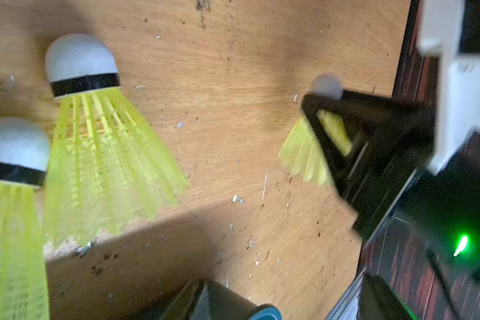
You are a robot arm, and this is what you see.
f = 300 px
The straight-line distance between the gripper tips and the neon yellow-green shuttlecock at [300, 155] is 14.4 centimeters.
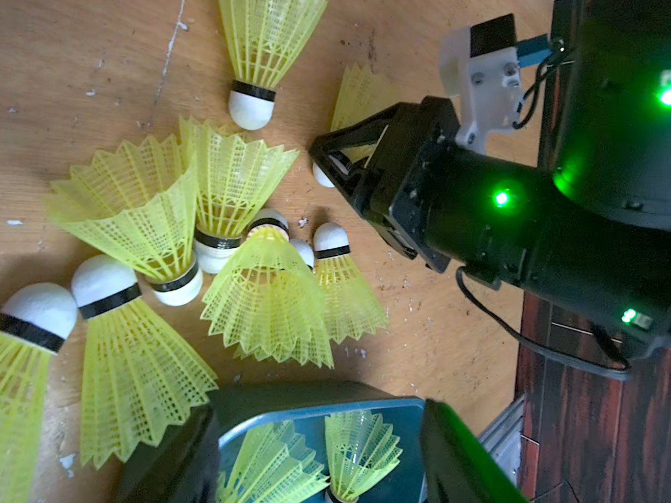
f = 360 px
The straight-line distance between the gripper tips and the neon yellow-green shuttlecock at [149, 378] is 10.4 centimeters.
